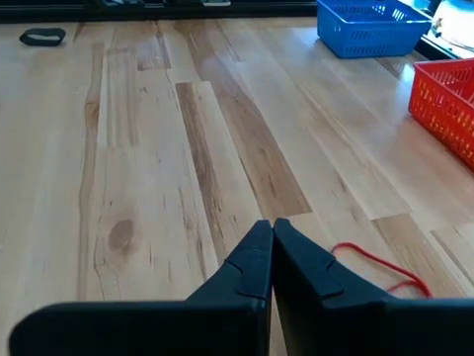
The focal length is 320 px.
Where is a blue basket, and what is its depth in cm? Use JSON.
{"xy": [366, 28], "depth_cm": 45.4}
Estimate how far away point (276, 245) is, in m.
0.085
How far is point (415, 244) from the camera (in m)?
0.254
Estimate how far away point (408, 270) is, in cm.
23.7
